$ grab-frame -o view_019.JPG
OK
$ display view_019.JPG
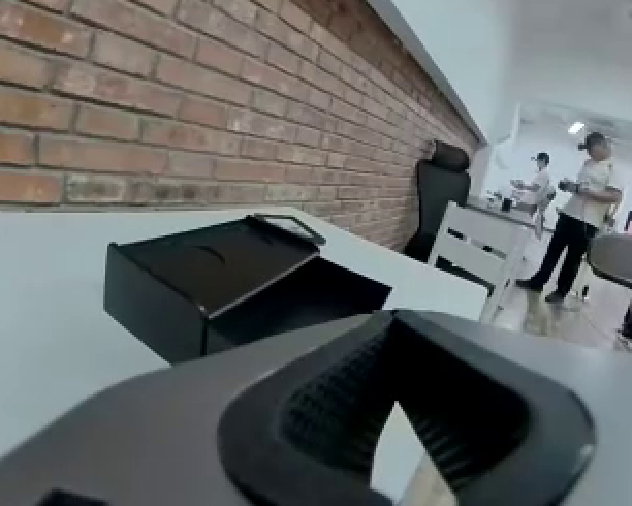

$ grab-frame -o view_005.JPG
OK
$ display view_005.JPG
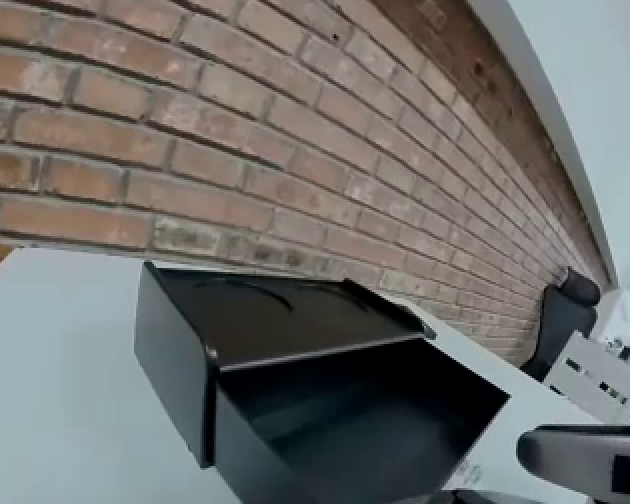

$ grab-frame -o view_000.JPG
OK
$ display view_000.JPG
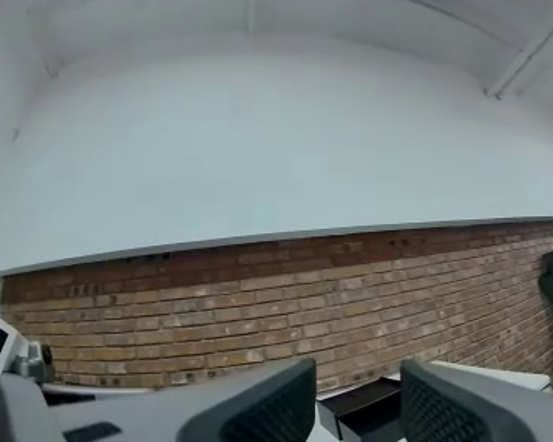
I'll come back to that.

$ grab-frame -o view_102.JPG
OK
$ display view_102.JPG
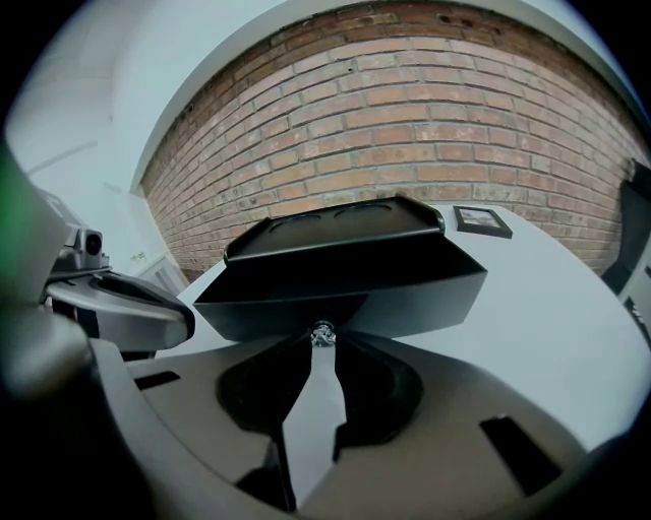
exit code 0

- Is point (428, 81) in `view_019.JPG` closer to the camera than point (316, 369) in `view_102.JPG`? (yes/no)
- No.
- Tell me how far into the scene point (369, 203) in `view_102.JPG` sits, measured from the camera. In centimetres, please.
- 23.0 cm.
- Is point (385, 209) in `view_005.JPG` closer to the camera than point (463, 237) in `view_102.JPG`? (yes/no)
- No.
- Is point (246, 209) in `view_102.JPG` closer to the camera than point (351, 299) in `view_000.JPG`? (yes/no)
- Yes.
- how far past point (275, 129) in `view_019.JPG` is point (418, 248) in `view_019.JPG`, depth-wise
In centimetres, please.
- 97.3 cm.
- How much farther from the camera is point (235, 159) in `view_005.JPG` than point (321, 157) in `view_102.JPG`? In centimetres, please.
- 9.3 cm.
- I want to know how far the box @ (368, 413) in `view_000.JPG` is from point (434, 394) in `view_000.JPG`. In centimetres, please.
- 64.6 cm.
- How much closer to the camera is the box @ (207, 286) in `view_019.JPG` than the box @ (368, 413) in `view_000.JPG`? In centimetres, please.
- 14.6 cm.
